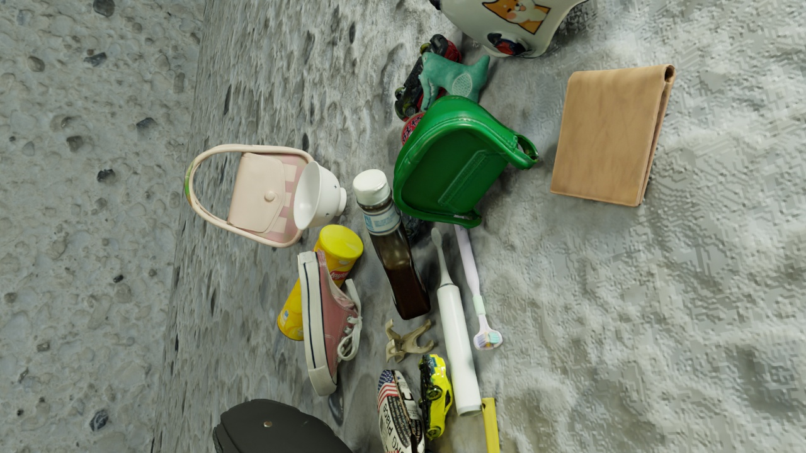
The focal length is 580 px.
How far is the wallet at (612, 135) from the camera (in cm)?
49.5
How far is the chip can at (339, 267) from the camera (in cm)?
93.7
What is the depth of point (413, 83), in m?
0.73
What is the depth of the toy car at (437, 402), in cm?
62.6
